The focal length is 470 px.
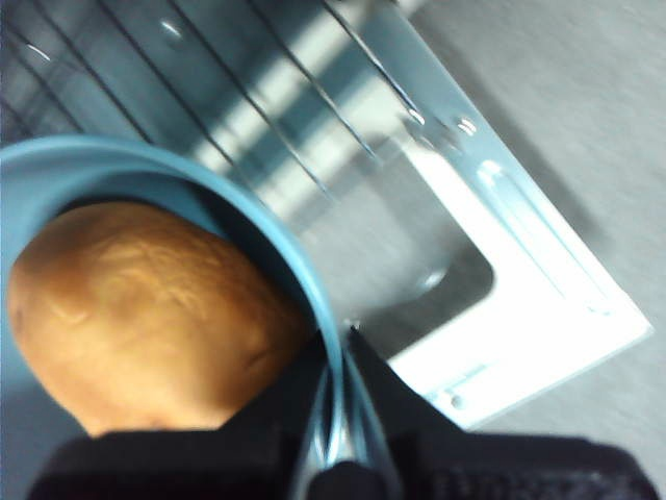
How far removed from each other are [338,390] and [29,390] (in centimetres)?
11.3

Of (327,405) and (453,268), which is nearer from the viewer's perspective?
(327,405)

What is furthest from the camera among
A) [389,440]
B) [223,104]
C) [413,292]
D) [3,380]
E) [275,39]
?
[413,292]

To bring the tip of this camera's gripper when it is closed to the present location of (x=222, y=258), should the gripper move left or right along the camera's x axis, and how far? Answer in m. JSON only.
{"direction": "left", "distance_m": 0.033}

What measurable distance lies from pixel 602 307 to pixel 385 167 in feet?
0.39

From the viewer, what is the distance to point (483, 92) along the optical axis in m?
0.22

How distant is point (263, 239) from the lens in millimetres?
138

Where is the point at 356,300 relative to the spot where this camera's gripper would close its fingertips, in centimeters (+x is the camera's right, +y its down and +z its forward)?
(0.9, 0.4, 13.7)

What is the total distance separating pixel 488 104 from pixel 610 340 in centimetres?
11.7

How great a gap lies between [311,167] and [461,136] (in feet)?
0.23

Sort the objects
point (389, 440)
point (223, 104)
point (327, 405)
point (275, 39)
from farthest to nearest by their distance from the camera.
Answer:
point (223, 104) → point (275, 39) → point (327, 405) → point (389, 440)

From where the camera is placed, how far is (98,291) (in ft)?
0.38

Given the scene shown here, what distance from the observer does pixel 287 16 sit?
0.20m

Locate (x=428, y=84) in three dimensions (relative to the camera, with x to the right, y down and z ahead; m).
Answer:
(0.036, -0.067, 0.193)

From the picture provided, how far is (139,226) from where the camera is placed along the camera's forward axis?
12.8 centimetres

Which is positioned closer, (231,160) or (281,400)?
(281,400)

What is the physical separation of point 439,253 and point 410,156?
6.7 centimetres

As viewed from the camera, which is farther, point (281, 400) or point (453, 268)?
point (453, 268)

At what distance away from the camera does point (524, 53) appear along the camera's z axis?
215 millimetres

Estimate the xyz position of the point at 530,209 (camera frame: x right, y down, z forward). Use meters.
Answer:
(0.076, -0.016, 0.190)

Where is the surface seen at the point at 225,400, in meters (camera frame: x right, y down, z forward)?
(-0.028, 0.036, 0.112)

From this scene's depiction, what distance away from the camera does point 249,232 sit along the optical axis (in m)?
0.14

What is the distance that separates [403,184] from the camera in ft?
0.81

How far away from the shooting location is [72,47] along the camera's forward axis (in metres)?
0.27

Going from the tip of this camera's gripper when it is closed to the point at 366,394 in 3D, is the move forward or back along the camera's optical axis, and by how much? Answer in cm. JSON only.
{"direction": "back", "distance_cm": 4.1}

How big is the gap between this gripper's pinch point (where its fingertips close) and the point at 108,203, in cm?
7.7

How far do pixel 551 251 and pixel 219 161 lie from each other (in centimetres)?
16.2
